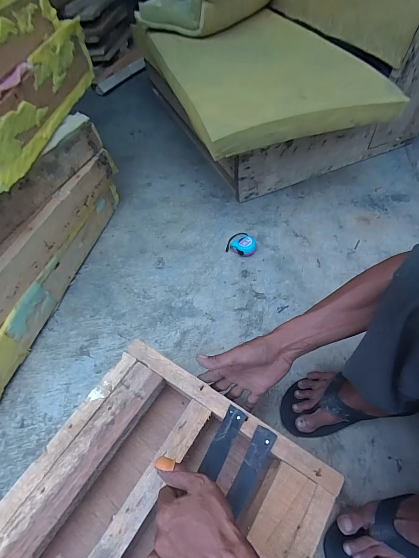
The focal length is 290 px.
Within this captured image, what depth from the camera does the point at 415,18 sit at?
0.726 metres

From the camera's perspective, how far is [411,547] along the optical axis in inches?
15.16

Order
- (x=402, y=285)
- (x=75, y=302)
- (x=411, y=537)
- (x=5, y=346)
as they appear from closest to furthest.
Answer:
(x=402, y=285) → (x=411, y=537) → (x=5, y=346) → (x=75, y=302)

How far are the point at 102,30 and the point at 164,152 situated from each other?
0.995 metres

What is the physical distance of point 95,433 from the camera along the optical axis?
450 mm

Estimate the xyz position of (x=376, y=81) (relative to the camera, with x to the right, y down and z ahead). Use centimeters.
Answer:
(45.1, -52.6, 80.4)

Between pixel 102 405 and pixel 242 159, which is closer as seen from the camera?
pixel 102 405

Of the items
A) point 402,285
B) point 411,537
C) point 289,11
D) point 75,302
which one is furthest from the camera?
point 289,11

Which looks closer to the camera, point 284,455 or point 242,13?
point 284,455

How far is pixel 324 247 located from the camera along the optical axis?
32.09 inches

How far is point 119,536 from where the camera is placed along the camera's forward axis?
37.5 centimetres

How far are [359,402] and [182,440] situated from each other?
32.5cm

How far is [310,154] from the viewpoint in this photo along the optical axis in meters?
0.929

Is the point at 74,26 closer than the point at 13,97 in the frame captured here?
No

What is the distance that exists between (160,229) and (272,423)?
65.1 centimetres

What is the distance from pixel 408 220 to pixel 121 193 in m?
0.926

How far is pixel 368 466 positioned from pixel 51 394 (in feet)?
2.168

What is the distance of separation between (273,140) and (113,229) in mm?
551

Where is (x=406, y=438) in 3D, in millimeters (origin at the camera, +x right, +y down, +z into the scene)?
(371, 302, 506)

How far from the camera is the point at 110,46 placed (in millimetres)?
1722

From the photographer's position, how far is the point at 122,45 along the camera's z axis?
178.9 cm

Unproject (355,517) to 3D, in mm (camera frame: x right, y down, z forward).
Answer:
(230, 376, 418)

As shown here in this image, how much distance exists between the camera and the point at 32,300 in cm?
70.1
